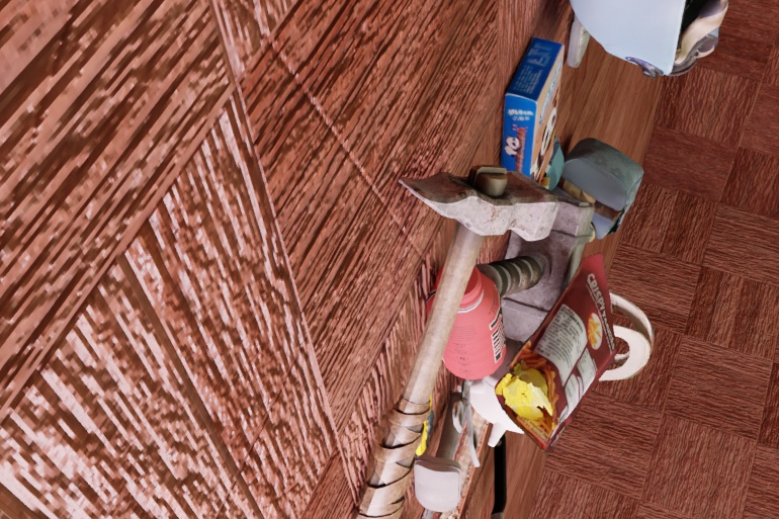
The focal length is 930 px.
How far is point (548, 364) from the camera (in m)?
0.981
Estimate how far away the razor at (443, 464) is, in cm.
96.4
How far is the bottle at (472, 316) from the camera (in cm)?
79.1
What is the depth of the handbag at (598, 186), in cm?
129.0
